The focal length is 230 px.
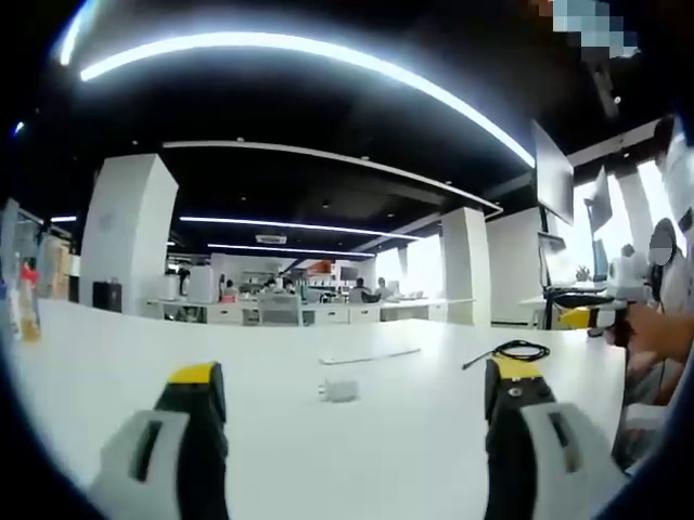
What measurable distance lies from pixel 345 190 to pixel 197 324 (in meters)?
3.509

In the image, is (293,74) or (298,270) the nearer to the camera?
(293,74)

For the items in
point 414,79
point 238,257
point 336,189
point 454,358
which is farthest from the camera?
point 238,257

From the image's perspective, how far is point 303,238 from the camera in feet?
19.712

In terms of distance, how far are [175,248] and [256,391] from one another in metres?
7.069

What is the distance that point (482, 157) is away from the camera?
2.870 meters

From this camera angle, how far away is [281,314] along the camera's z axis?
2.131 metres

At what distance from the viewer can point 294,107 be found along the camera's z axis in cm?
203.8

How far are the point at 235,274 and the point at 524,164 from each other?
7174 mm

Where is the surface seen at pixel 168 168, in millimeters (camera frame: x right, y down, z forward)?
(-2865, -1427, 2519)

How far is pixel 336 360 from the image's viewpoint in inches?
21.80

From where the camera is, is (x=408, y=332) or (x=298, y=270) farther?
(x=298, y=270)

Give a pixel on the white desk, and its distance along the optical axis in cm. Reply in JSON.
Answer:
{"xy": [401, 433], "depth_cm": 21.6}

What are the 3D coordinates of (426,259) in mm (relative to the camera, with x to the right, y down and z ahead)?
(2102, 7, 6112)

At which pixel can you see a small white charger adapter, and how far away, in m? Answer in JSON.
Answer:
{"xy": [338, 390], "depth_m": 0.326}

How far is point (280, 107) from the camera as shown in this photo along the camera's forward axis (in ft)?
6.574

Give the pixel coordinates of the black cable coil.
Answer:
[510, 352]

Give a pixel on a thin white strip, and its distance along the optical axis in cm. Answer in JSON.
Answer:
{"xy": [368, 355], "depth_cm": 58.9}

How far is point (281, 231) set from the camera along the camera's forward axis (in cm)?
564.4

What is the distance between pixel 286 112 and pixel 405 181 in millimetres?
2332

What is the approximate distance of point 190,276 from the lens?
6.856 ft
